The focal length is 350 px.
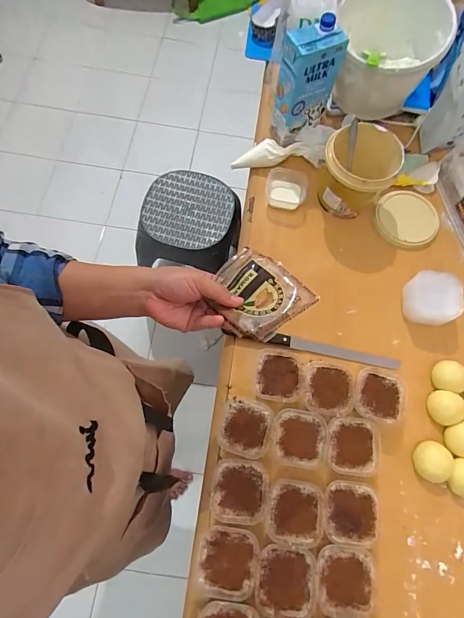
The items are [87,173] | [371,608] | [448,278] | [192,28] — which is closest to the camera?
[371,608]

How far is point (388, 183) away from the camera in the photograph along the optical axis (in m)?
0.581

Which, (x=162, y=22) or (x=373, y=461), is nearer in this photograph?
(x=373, y=461)

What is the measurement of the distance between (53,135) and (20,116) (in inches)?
6.66

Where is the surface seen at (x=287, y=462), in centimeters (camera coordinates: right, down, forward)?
(8.1, 22.4, 50.5)

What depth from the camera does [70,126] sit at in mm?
1664

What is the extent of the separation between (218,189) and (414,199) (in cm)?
55.9

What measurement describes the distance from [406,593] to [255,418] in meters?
0.321

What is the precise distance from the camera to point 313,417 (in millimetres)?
526

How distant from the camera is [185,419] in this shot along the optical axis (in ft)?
4.006

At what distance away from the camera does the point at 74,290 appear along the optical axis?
38.6 centimetres

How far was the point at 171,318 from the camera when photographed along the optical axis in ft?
1.245

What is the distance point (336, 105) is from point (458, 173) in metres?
0.294

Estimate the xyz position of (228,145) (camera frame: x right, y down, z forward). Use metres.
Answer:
(-0.014, -0.761, 1.606)

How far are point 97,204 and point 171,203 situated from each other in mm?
885

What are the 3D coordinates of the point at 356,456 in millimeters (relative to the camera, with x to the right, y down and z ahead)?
(182, 217, 508)

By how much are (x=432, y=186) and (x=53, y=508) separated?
82.4 cm

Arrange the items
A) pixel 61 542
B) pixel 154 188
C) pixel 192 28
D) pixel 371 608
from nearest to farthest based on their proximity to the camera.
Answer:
pixel 61 542
pixel 371 608
pixel 154 188
pixel 192 28

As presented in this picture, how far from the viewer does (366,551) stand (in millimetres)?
468

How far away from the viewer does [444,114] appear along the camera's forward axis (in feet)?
2.228

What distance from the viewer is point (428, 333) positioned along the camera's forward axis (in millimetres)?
622

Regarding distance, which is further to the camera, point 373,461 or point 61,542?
point 373,461
